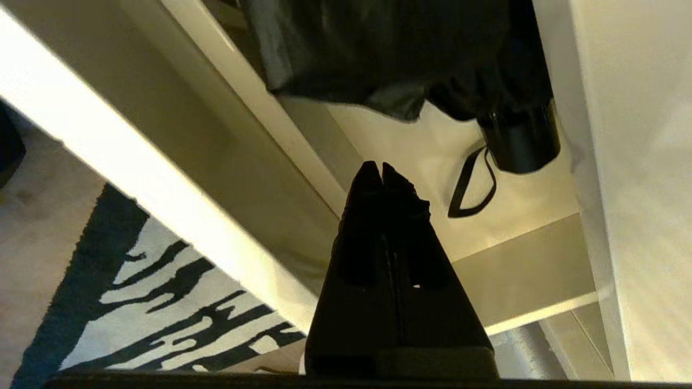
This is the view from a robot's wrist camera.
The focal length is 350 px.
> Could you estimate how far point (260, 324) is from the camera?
33.0 in.
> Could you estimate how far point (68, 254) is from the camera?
26.3 in.
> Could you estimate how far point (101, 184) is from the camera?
22.9 in.
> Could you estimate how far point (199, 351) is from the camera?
35.1 in.
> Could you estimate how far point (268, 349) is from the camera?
35.7 in.
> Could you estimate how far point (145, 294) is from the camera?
29.5 in.
